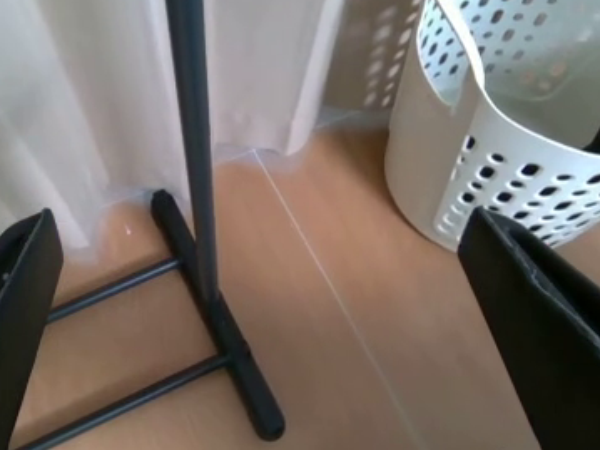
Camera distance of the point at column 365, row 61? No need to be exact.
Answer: 0.88 meters
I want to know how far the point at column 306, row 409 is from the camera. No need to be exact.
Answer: 0.76 meters
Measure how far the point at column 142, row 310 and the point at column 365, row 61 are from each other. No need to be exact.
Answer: 0.51 meters
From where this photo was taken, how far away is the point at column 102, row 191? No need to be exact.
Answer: 0.83 meters
